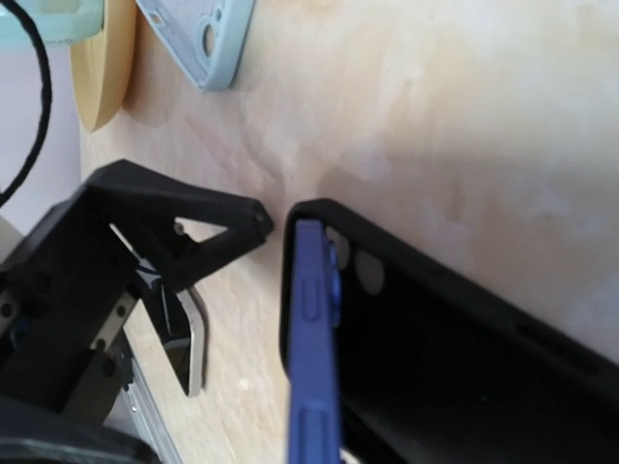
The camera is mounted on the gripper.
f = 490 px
In camera coordinates, point [242, 246] has a depth of nineteen centimetres.
Looking at point [464, 313] and point [323, 88], the camera sits closer to point [464, 313].
The distance separating point [242, 246] and point [58, 151] is roughly sixty centimetres.
The real-world distance between point [323, 88] and point [220, 30] is approximately six centimetres.
As for point [58, 151] and point [220, 30], the farther away is point [58, 151].
Point [202, 185] appears at a camera distance of twenty-six centimetres.
The distance from the camera to point [616, 217] is nine centimetres.
The distance separating point [464, 313] and point [202, 185] is roughly eighteen centimetres.
